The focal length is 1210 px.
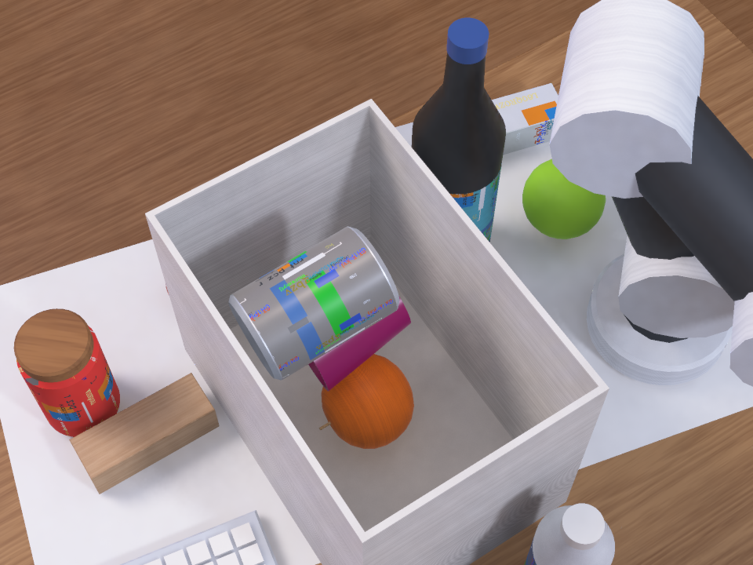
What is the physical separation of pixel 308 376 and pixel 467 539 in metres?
0.228

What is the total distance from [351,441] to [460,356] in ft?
0.422

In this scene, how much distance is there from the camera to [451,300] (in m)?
1.007

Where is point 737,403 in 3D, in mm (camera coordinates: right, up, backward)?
(317, -106, -1063)

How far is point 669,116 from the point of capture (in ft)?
2.600

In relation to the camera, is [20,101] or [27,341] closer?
[27,341]

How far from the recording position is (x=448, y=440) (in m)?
1.042

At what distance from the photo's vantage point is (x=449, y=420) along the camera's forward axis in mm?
1052

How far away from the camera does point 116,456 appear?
1.000m

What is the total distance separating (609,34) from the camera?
2.714 ft

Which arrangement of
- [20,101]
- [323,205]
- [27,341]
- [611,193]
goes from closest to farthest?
[611,193], [27,341], [323,205], [20,101]

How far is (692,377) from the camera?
1064mm

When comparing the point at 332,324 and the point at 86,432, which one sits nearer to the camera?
the point at 332,324

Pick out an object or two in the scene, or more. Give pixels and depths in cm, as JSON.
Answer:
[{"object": "can", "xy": [314, 302], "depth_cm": 87.5}, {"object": "block", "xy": [145, 432], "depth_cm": 101.1}]

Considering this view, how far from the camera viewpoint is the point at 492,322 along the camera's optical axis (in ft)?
3.111

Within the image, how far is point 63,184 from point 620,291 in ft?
4.034

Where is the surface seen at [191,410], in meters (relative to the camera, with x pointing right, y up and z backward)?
(-0.156, -0.107, -1.021)

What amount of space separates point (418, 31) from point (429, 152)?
4.000 ft
